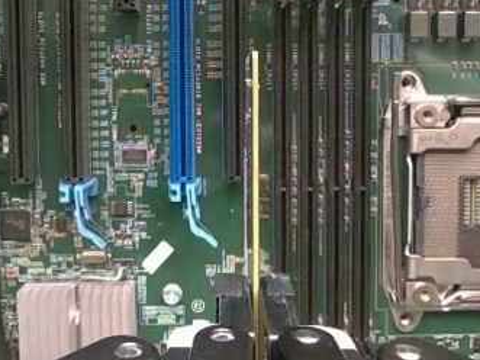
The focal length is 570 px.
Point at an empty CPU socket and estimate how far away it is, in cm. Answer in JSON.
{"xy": [477, 198], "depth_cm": 22.4}
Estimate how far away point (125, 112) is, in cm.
22.4
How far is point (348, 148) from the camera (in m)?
0.223
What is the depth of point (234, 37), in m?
0.219
